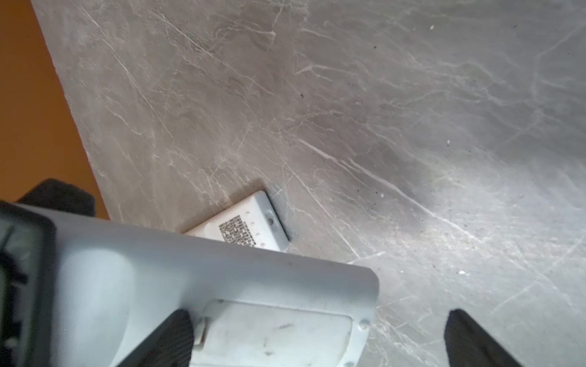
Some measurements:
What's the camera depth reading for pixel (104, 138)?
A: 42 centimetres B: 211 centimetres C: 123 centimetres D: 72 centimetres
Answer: A: 42 centimetres
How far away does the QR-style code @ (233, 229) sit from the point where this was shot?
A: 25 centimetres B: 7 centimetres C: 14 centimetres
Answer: A: 25 centimetres
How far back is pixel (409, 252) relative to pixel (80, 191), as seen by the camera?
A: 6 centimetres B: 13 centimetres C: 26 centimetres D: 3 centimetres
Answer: A: 6 centimetres
